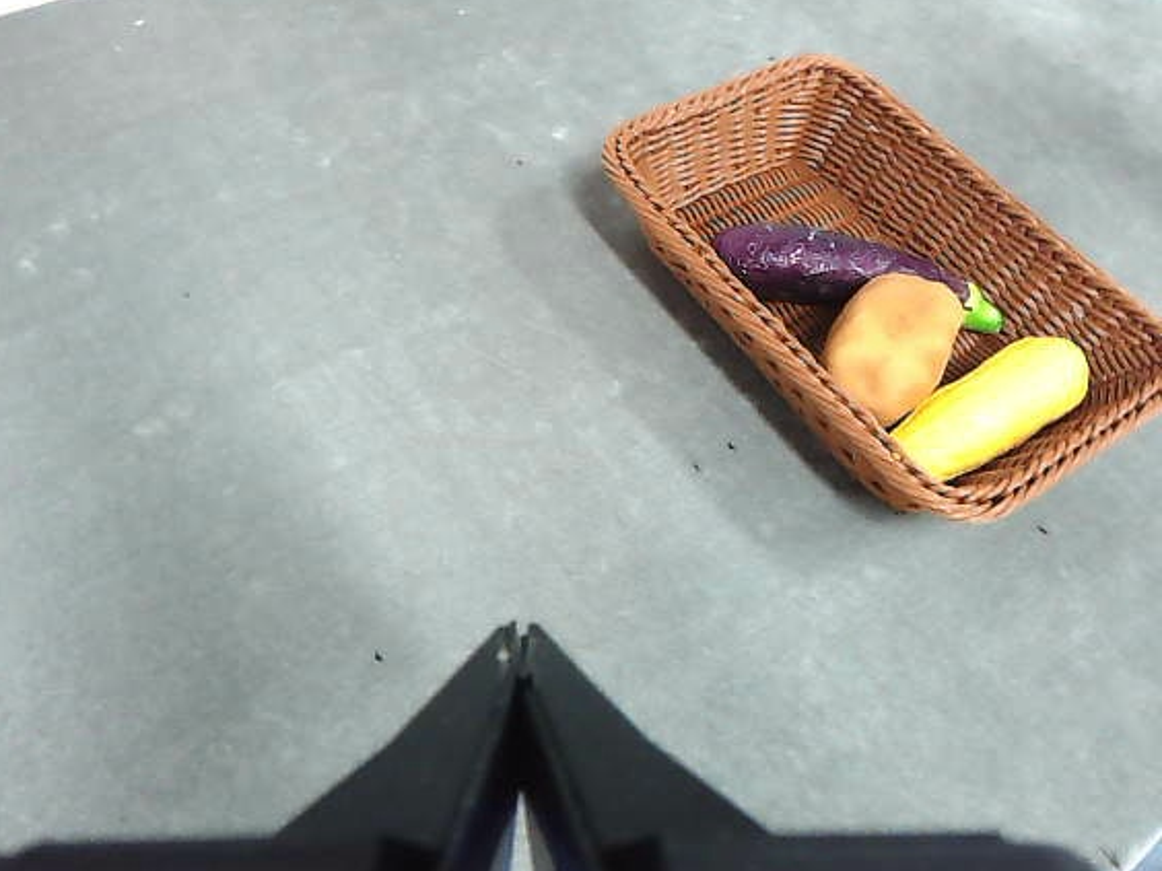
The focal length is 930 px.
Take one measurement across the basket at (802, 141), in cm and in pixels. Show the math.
Physical size ≈ 29.3 cm
Edge pixels: (701, 93), (1074, 466)
Apparent size = √((1074 − 701)² + (466 − 93)²) = 528 px
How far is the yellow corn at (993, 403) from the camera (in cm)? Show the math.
Physical size ≈ 4.2 cm
Edge pixels: (974, 372), (1019, 443)
Apparent size = √((1019 − 974)² + (443 − 372)²) = 84 px
Distance from the camera = focal length × physical size ÷ apparent size = 930 × 4.2 ÷ 84 = 46.5 cm
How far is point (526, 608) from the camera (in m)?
0.441
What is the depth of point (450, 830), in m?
0.080
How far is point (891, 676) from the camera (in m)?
0.440
